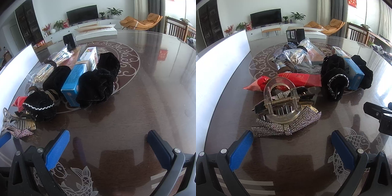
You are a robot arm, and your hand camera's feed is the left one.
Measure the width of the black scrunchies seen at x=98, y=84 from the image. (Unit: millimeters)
45 mm
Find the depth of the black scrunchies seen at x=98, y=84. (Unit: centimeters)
11.1 cm
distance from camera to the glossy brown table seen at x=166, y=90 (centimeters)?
15.0 cm
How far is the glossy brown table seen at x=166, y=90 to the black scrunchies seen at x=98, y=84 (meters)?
0.129 m
